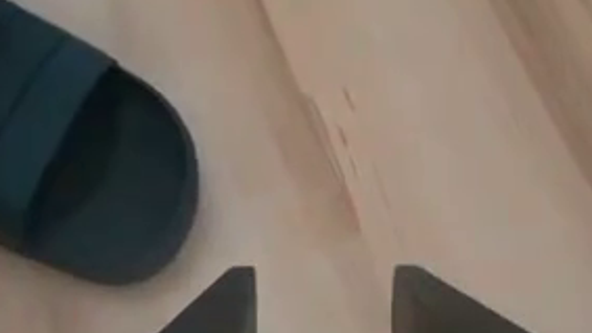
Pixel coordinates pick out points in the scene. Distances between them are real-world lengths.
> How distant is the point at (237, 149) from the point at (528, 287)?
0.144 meters
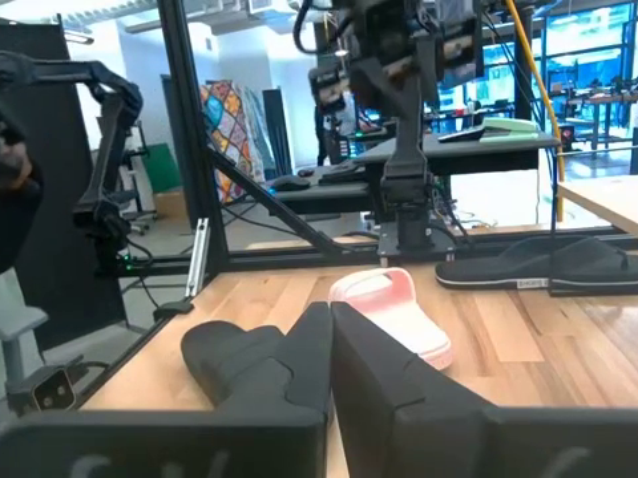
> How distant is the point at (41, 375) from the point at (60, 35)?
2.076 meters
